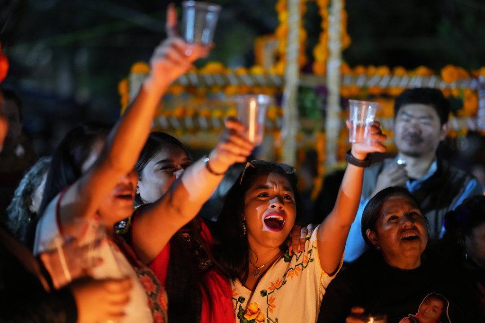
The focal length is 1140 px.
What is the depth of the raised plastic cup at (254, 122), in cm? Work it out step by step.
Endpoints: (254, 94), (254, 144)
True size ≈ 11.6 cm
Size in pixels = 144 − 94 = 50 px
Depth = focal length × true size / size in pixels = 1140 × 11.6 / 50 = 264.5 cm
